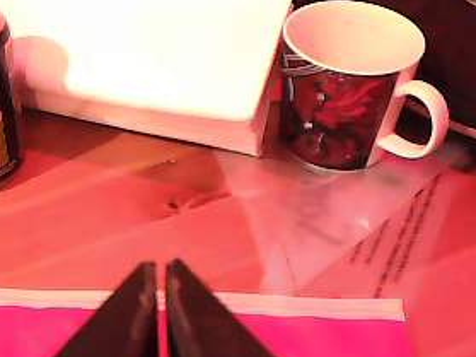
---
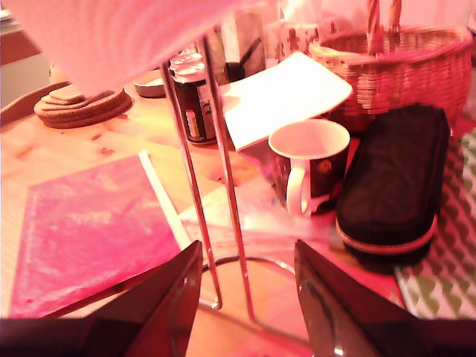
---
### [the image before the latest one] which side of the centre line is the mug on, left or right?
Right.

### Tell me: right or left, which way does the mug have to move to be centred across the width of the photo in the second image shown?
Left.

